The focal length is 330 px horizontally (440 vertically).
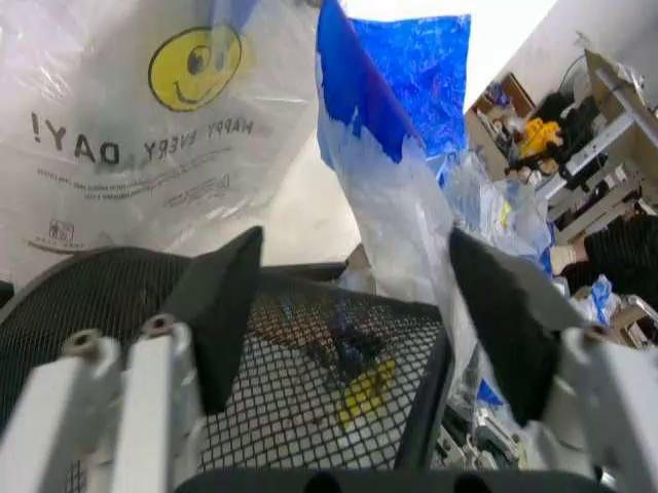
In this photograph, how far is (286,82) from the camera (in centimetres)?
35.6

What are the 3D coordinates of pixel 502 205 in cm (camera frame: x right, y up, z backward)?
(54.6, 9.9, -102.9)

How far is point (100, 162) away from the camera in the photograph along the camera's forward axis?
231 mm

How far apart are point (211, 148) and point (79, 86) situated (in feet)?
0.46

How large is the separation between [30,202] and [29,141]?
0.04m

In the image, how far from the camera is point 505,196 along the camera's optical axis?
3.446ft

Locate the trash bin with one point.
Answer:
[308,359]

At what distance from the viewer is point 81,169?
8.96 inches

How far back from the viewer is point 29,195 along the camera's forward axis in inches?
8.87

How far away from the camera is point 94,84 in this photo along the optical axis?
0.21 m

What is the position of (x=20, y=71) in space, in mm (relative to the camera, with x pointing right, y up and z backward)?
(-183, 79, -198)

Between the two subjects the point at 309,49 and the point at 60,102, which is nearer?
the point at 60,102

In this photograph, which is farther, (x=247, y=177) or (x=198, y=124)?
(x=247, y=177)

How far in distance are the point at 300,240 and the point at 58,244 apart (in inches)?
16.80

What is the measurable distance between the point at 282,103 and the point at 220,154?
0.265 ft

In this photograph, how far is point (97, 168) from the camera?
232mm

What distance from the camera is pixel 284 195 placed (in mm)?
521

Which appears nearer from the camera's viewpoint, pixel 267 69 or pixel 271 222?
pixel 267 69
